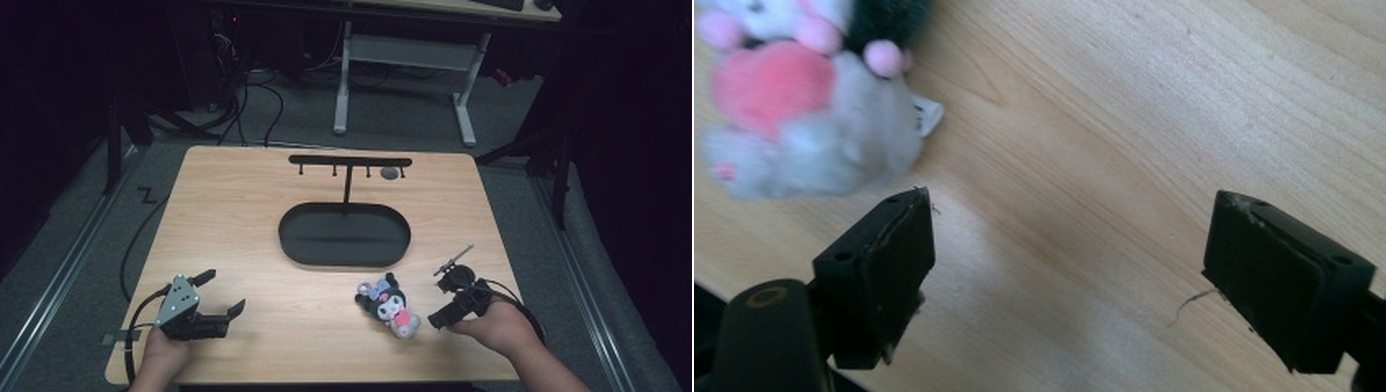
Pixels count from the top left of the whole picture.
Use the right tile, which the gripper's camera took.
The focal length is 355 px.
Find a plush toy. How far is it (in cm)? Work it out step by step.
Pixel: (798, 104)
Endpoints: (818, 54), (825, 193)
Span in pixels = √((825 - 818)² + (193 - 54)²) = 139 px
Actual span ≈ 3.6 cm
Depth = focal length × actual span / span in pixels = 355 × 3.6 / 139 = 9.2 cm
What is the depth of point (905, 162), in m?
0.113
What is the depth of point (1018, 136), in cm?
13.8
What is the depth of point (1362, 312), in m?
0.063
